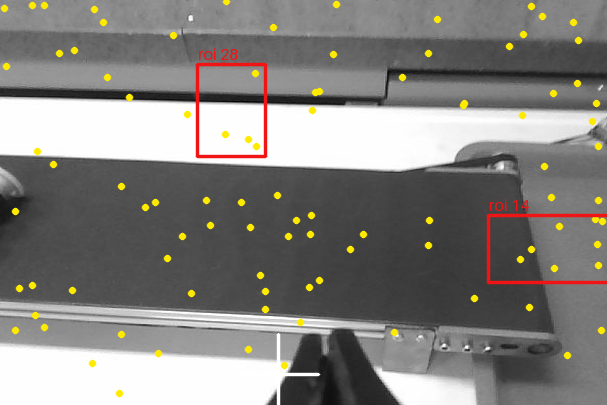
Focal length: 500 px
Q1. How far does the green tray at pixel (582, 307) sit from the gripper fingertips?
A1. ~14.4 inches.

